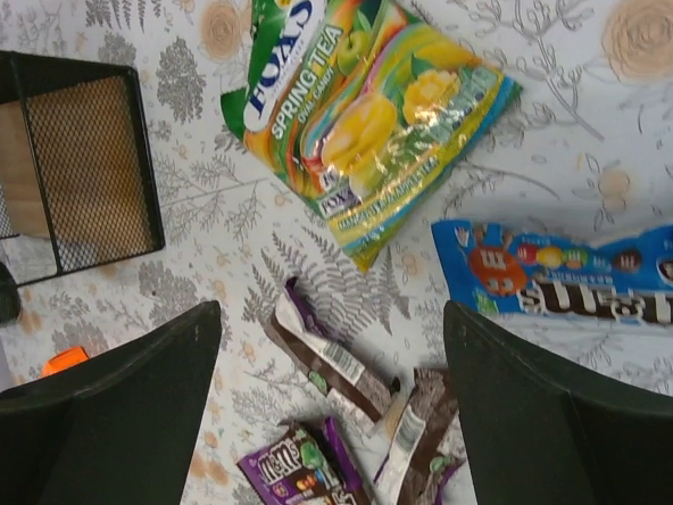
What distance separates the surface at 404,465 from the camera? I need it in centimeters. 29.1
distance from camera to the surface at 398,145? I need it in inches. 9.4
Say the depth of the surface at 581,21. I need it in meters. 0.202
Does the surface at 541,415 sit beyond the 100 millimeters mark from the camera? no
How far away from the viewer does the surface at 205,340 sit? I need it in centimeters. 13.2
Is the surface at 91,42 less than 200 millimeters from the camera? no
